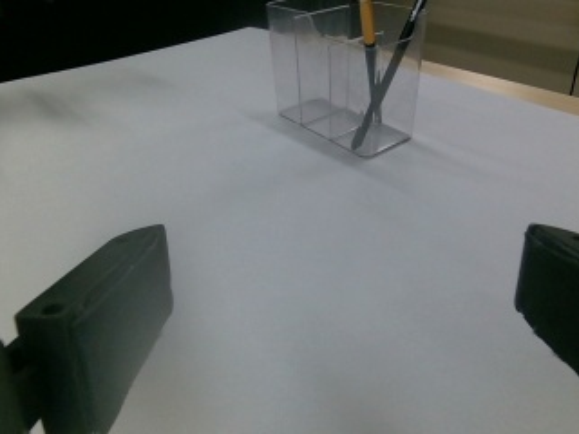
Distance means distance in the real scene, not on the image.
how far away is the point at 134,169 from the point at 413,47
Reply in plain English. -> A string stretched from the point at 413,47 to the point at 134,169 would measure 23.5 cm.
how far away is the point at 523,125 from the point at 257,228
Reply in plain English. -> A string stretched from the point at 257,228 to the point at 523,125 would measure 25.7 cm.
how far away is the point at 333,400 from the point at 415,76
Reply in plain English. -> A string stretched from the point at 415,76 to the point at 333,400 would measure 24.0 cm.
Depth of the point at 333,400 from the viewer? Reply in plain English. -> From where the picture was taken, the point at 333,400 is about 16.0 cm away.
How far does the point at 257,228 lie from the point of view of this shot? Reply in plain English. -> The estimated depth of the point at 257,228 from the camera is 25.2 cm.
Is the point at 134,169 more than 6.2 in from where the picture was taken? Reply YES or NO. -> YES
